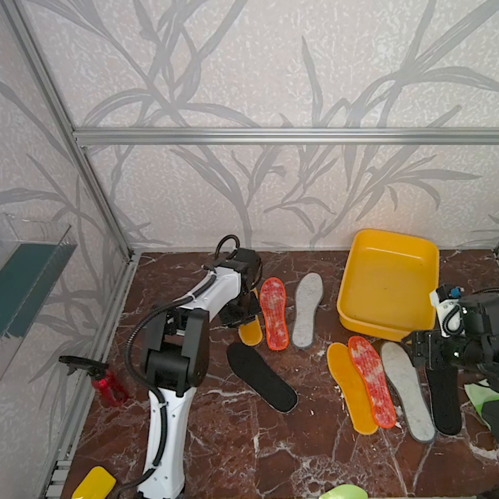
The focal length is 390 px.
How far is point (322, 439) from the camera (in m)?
0.867
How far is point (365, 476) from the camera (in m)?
0.818
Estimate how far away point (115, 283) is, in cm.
121.2
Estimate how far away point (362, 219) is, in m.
1.189
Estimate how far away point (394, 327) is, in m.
0.981
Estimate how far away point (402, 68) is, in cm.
86.4
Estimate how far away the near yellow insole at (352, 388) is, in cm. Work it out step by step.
Edges: (332, 343), (371, 434)
Actual size ~ 23.9 cm
Apparent size = sqrt((371 - 332)**2 + (434 - 343)**2) = 99 px
Distance = focal length * actual size / apparent size = 390 * 23.9 / 99 = 94.2 cm
